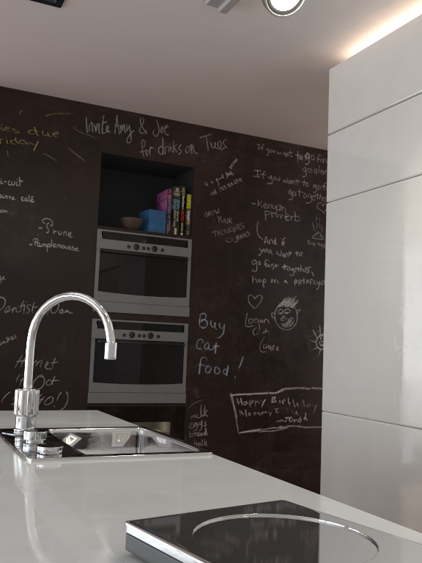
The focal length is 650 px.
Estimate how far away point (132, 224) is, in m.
3.756
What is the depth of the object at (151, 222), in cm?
388.6
